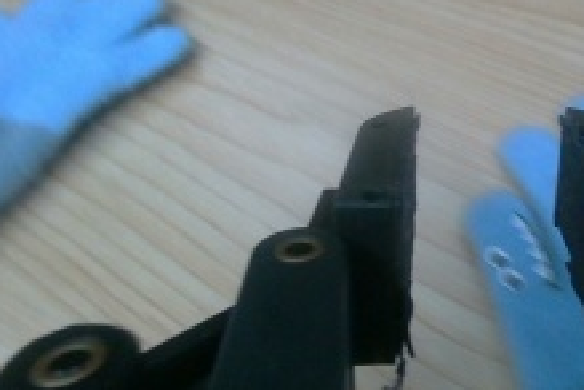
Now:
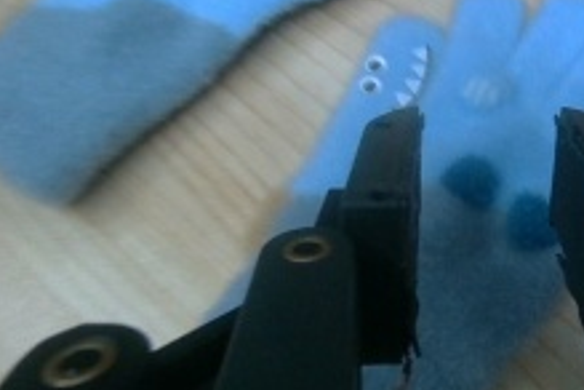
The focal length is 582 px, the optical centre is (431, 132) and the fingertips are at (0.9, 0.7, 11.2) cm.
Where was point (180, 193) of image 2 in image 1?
[17, 281]
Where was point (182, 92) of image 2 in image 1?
[9, 187]
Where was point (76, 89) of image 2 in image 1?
out of view
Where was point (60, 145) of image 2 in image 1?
out of view
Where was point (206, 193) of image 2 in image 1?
[43, 276]
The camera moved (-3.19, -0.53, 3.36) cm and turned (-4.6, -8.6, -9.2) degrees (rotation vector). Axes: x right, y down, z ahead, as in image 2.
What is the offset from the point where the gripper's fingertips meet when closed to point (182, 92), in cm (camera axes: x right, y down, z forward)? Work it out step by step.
Same point in image 1: (9, 187)
Lens distortion: small
With the camera's turn undone = (9, 187) rotated by (4.6, 8.6, 9.2) degrees = (130, 82)
Parallax in x = 130 - 182 = -52 px
Pixels from centre = 130 - 431 = -301 px
Depth = (focal length * move right - pixels from centre * move ahead) / parallax = (582 * (-3.19) - (-301) * 3.36) / (-52) = (-1856.58 - (-1011.36)) / (-52) = -845.22 / (-52) = 16.3 cm
Right of the camera = (x - centre x) * depth / focal length = (182 - 431) * 16.3 / 582 = -7.0 cm
Down from the camera = (y - centre y) * depth / focal length = (92 - 132) * 16.3 / 582 = -1.1 cm
From the fingertips = (right, down, depth) - fingertips = (-7.0, -1.1, 16.3) - (0.9, 0.7, 11.2) = (-7.9, -1.8, 5.1) cm
Is that point where the fingertips would close? no
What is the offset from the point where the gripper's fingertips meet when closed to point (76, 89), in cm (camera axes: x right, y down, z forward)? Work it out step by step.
Same point in image 1: out of view, so can't triangulate
Depth by eye: about 14.4 cm
Right of the camera = (x - centre x) * depth / focal length = (76 - 431) * 14.4 / 582 = -8.8 cm
Down from the camera = (y - centre y) * depth / focal length = (89 - 132) * 14.4 / 582 = -1.1 cm
From the fingertips = (right, down, depth) - fingertips = (-8.8, -1.1, 14.4) - (0.9, 0.7, 11.2) = (-9.7, -1.8, 3.2) cm
Is that point where the fingertips would close? no
